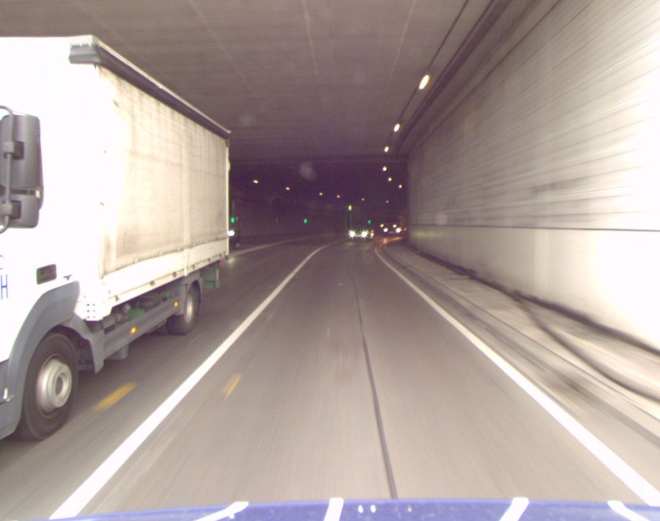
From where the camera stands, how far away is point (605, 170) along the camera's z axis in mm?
6664

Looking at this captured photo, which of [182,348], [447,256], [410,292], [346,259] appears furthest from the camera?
[346,259]

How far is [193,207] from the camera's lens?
7360mm

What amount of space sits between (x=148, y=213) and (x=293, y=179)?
135ft

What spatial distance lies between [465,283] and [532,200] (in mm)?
4124

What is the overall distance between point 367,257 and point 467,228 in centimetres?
804

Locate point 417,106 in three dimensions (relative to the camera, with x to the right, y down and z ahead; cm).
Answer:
(297, -508, 1771)

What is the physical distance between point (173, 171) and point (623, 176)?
525 cm

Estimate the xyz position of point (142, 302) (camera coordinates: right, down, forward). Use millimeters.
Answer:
(-1884, 420, 5594)

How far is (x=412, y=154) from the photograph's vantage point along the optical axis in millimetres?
28465

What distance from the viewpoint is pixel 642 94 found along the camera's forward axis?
19.0 feet

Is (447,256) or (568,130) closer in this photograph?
(568,130)

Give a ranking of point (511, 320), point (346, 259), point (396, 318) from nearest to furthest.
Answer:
1. point (511, 320)
2. point (396, 318)
3. point (346, 259)

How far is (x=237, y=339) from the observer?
797 cm

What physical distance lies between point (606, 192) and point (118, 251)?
5.64 meters

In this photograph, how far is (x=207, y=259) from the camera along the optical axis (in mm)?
8139

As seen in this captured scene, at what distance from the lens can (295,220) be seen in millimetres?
58006

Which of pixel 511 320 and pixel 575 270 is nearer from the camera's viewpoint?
pixel 575 270

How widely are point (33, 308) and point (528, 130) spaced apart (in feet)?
27.6

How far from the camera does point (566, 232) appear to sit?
793 cm

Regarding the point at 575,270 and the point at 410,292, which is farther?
the point at 410,292

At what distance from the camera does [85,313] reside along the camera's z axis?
4.60 meters

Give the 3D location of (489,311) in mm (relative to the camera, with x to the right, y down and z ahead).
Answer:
(2747, 865, 9305)
